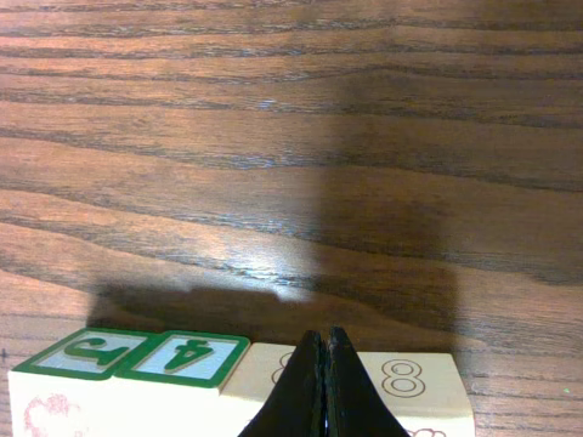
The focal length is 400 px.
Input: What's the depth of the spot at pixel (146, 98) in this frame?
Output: The spot at pixel (146, 98) sits about 4.8 inches away.
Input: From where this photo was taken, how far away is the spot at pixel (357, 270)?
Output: Estimated at 4.6 inches.
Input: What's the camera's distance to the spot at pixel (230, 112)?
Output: 4.6 inches from the camera.
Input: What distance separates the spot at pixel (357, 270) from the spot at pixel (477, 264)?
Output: Close to 1.3 inches.
